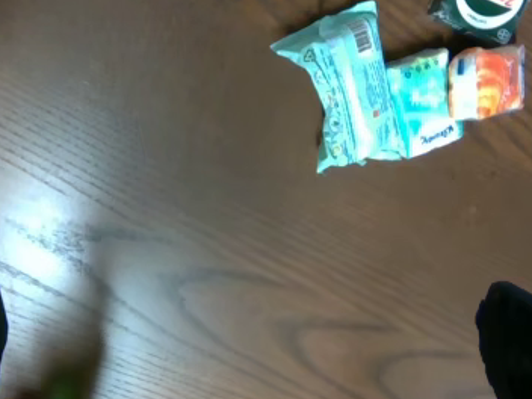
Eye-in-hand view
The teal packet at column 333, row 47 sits 0.345 m from the camera.
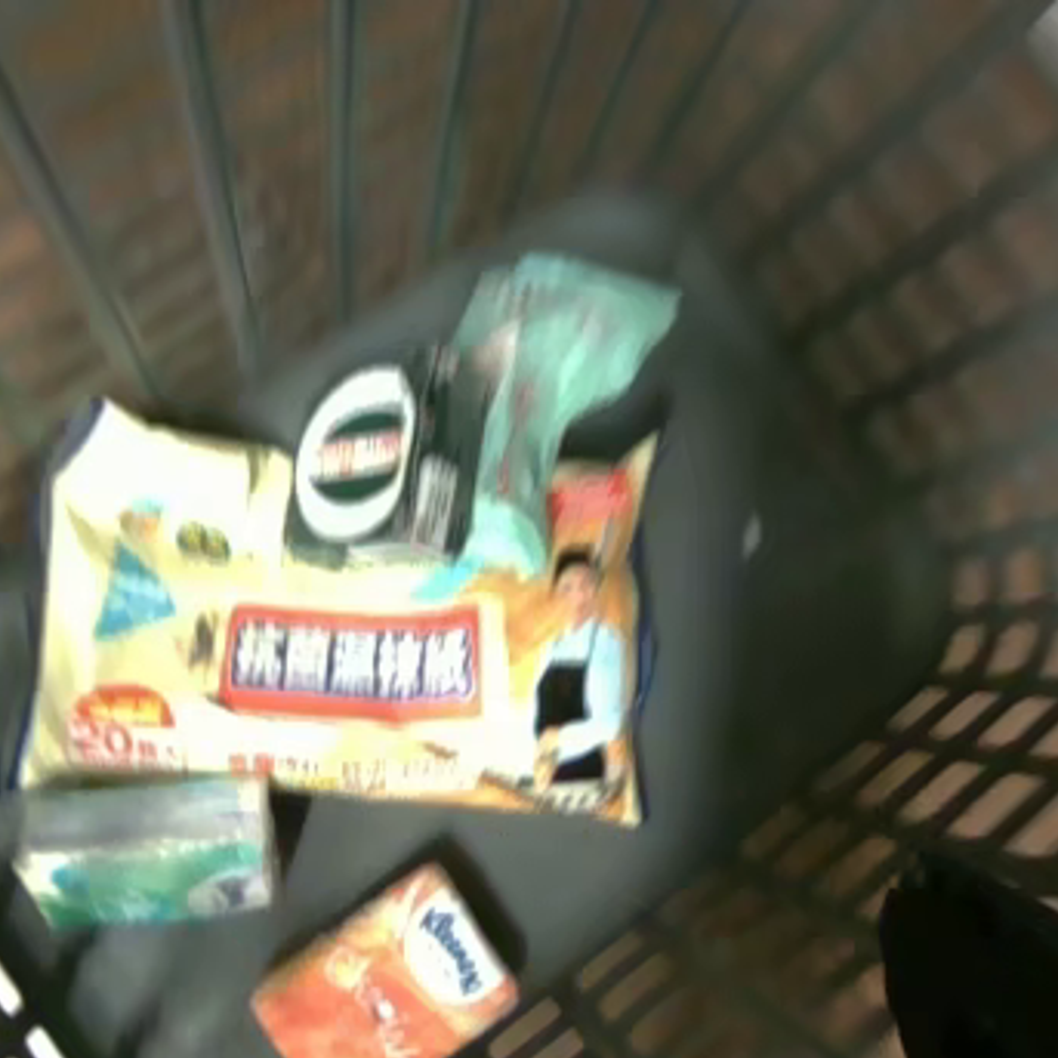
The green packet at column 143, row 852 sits 0.296 m from the camera.
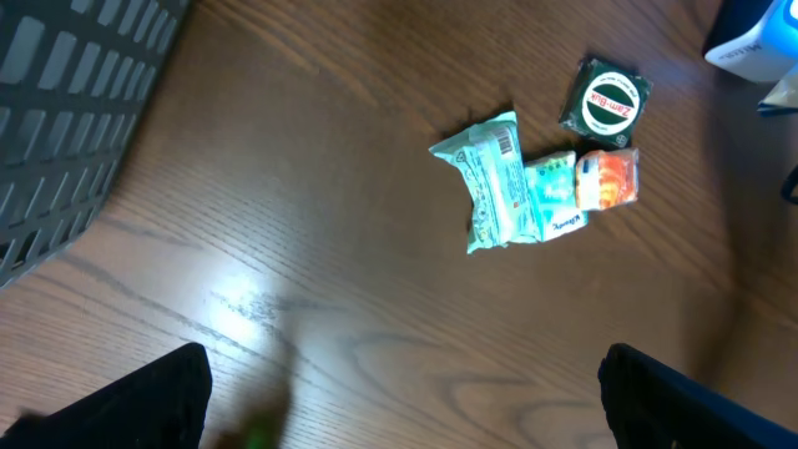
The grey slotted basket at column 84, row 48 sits 0.199 m from the camera.
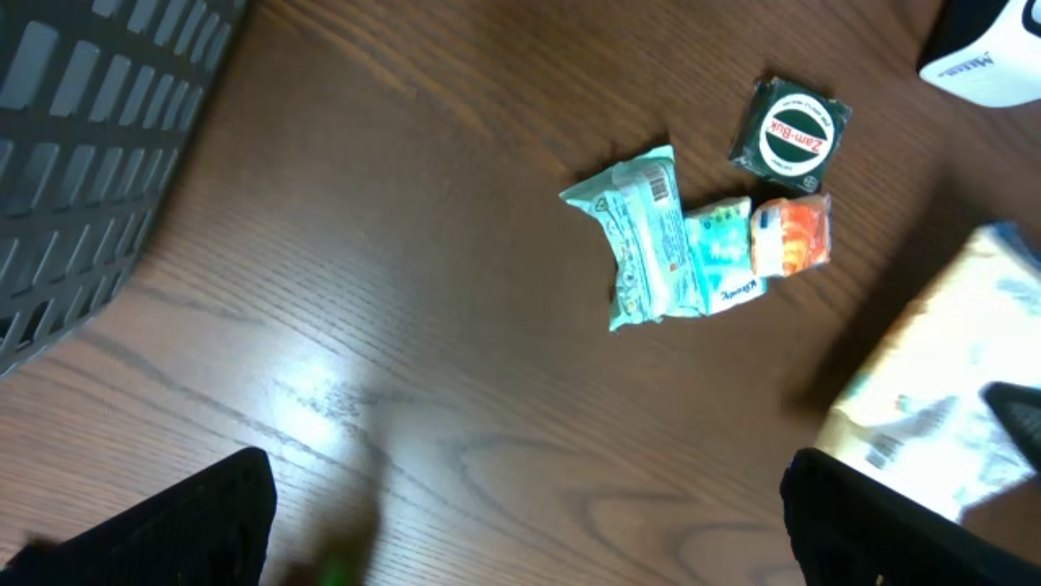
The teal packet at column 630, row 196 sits 0.345 m from the camera.
